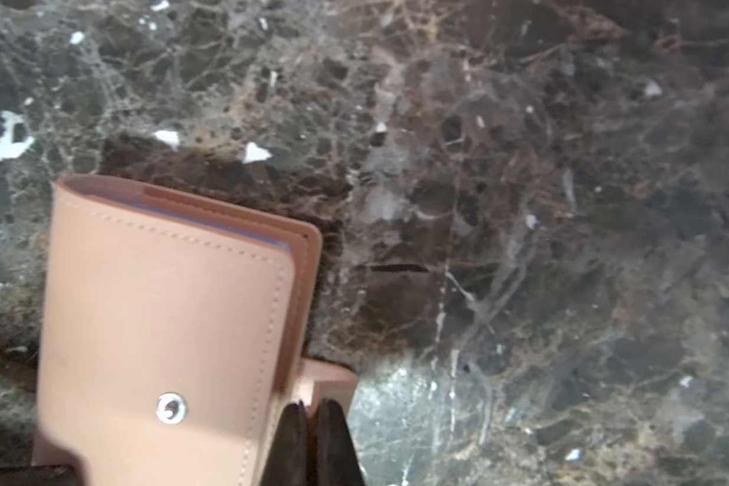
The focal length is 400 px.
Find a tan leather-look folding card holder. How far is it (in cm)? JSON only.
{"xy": [179, 288], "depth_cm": 10.7}
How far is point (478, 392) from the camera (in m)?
0.122
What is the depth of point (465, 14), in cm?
11.1
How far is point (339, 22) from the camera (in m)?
0.115
